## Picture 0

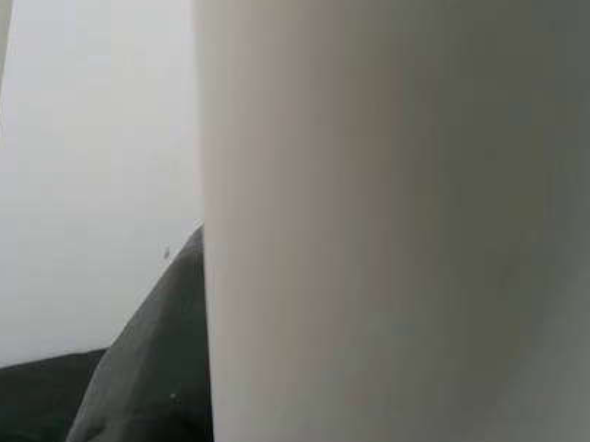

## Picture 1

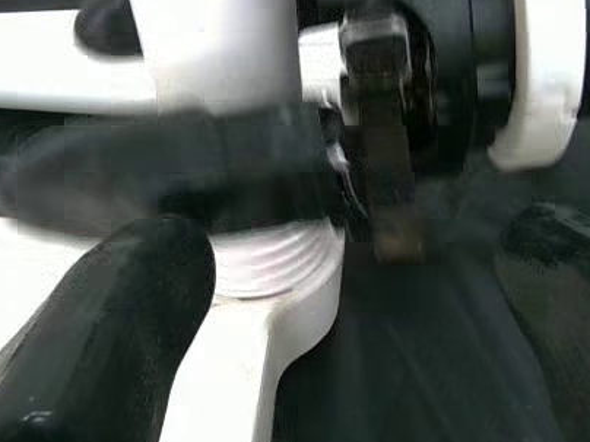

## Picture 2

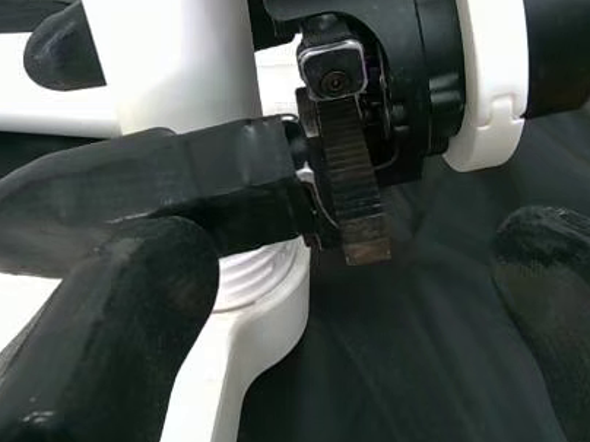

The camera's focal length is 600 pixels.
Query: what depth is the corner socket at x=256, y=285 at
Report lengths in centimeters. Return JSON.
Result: {"estimate_cm": 18.2}
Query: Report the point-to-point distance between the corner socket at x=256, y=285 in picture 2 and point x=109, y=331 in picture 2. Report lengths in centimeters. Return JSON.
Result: {"estimate_cm": 11.6}
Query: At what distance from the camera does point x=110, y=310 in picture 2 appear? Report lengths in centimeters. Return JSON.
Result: {"estimate_cm": 6.9}
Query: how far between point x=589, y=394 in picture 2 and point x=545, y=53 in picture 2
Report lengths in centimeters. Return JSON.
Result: {"estimate_cm": 7.2}
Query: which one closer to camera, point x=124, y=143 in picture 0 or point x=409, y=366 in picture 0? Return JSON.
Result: {"estimate": "point x=409, y=366 in picture 0"}
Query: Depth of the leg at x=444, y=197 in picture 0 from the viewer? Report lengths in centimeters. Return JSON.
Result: {"estimate_cm": 5.5}
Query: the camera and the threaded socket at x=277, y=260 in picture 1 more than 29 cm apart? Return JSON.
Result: {"estimate": false}
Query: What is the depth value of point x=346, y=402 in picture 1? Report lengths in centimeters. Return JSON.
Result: {"estimate_cm": 18.5}
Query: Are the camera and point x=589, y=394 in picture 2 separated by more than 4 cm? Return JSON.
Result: {"estimate": true}
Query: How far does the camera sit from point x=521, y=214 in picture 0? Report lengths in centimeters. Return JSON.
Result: {"estimate_cm": 5.5}
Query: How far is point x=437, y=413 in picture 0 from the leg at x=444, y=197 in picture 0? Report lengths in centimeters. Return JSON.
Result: {"estimate_cm": 2.4}
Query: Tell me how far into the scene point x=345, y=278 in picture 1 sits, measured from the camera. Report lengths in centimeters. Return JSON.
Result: {"estimate_cm": 22.0}
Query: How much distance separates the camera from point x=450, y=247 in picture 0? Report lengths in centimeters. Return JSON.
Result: {"estimate_cm": 5.7}
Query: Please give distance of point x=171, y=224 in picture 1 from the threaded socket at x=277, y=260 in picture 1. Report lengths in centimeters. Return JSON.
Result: {"estimate_cm": 8.3}
